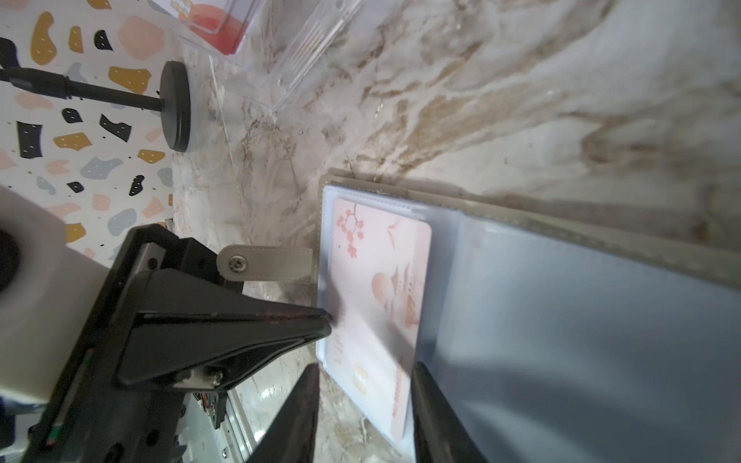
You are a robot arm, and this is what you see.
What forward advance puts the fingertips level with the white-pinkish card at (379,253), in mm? 26 mm
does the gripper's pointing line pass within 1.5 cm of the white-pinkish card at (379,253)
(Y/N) N
